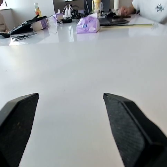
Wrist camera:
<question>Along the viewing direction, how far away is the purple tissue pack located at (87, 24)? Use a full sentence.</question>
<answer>The purple tissue pack located at (87, 24) has a depth from the camera of 600 mm.</answer>
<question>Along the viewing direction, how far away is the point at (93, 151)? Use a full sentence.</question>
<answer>The point at (93, 151) has a depth from the camera of 118 mm.</answer>
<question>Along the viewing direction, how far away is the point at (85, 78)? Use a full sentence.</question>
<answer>The point at (85, 78) has a depth from the camera of 247 mm.</answer>
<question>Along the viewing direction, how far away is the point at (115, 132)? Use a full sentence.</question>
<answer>The point at (115, 132) has a depth from the camera of 79 mm.</answer>
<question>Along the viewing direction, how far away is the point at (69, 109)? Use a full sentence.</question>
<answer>The point at (69, 109) has a depth from the camera of 171 mm.</answer>
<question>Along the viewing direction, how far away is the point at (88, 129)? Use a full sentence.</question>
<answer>The point at (88, 129) has a depth from the camera of 141 mm.</answer>
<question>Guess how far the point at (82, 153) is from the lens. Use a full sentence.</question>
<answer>Along the camera's viewing axis, the point at (82, 153) is 117 mm out.</answer>
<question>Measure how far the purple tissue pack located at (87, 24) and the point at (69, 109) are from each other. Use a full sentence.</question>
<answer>The 3D distance between the purple tissue pack located at (87, 24) and the point at (69, 109) comes to 564 mm.</answer>
